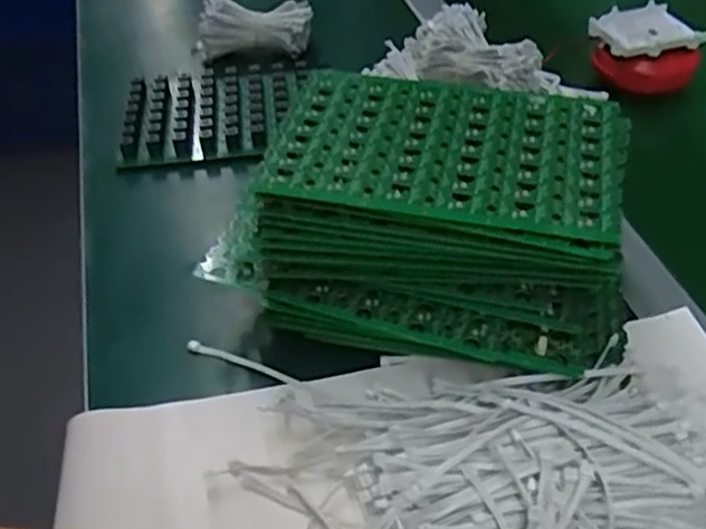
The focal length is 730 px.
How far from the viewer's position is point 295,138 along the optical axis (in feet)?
1.291

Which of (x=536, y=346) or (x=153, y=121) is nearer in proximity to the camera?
(x=536, y=346)

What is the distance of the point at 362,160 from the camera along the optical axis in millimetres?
384

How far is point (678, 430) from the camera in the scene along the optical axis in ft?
1.240

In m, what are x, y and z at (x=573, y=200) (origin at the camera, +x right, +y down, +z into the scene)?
(0.109, -0.032, 0.365)

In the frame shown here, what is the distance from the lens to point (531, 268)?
376 millimetres

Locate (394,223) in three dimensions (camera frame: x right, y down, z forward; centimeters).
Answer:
(2.1, -2.0, 36.7)

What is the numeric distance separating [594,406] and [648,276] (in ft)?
0.559

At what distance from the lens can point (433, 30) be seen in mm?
623

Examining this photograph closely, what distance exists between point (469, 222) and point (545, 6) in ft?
3.511

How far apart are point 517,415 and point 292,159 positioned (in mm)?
178

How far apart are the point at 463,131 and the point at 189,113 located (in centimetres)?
28.9

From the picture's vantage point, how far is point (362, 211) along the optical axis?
366 millimetres

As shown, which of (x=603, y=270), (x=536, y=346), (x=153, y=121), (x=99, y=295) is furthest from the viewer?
(x=153, y=121)

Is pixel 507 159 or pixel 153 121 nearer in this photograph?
pixel 507 159

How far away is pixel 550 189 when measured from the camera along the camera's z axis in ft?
1.209

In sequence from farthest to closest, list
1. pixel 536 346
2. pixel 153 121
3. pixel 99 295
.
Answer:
pixel 153 121 > pixel 99 295 > pixel 536 346

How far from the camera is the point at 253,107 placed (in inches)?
24.49

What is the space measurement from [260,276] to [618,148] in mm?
209

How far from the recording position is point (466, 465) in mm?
359

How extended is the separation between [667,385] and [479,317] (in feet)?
0.375

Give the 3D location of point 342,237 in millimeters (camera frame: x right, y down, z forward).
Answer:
(-6, -14, 384)
